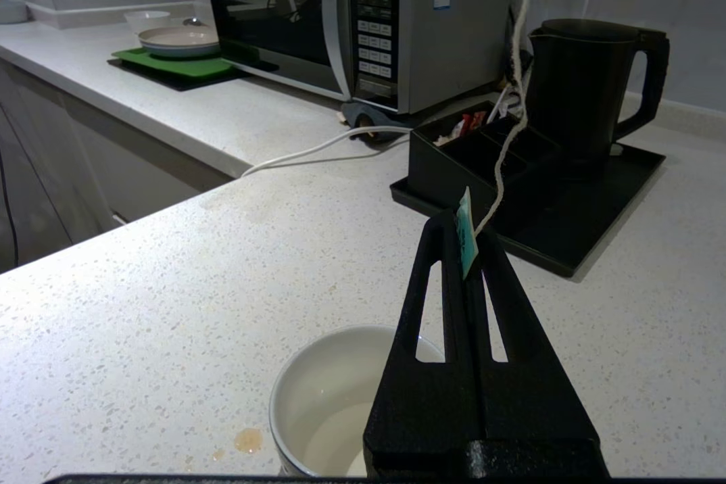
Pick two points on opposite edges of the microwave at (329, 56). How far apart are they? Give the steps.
Actual size ≈ 56.5 cm
Edges: (223, 56), (502, 56)
Size in pixels = 502 − 223 = 279 px
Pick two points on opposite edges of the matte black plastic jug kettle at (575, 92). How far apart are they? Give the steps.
Actual size ≈ 17.9 cm
Edges: (528, 85), (658, 105)
Size in pixels = √((658 − 528)² + (105 − 85)²) = 132 px
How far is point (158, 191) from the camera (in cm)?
88.3
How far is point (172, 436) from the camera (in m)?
0.287
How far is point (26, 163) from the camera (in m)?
1.200
